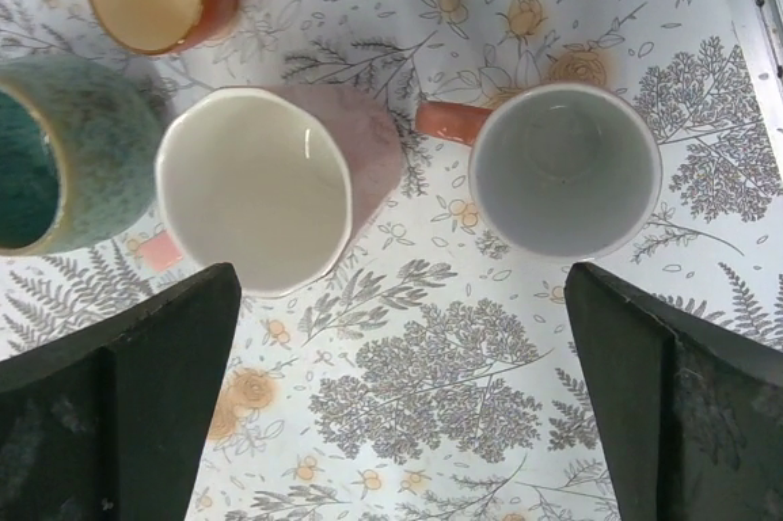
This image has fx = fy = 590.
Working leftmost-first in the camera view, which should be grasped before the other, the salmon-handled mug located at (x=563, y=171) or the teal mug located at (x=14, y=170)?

the teal mug

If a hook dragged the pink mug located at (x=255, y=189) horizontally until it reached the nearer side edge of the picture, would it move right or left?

left

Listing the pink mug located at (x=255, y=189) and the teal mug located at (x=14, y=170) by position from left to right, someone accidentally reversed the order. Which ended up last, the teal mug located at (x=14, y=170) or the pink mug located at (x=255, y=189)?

the teal mug

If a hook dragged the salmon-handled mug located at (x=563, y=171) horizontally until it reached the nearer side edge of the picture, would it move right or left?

right

